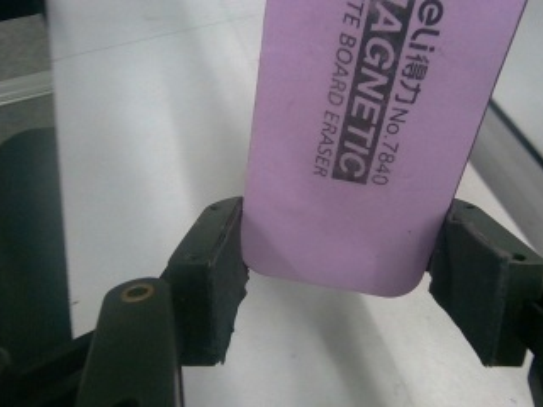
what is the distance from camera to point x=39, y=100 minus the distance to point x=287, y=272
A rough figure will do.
93 cm
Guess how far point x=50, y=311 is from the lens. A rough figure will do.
23 cm
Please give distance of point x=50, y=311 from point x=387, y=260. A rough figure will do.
23 cm
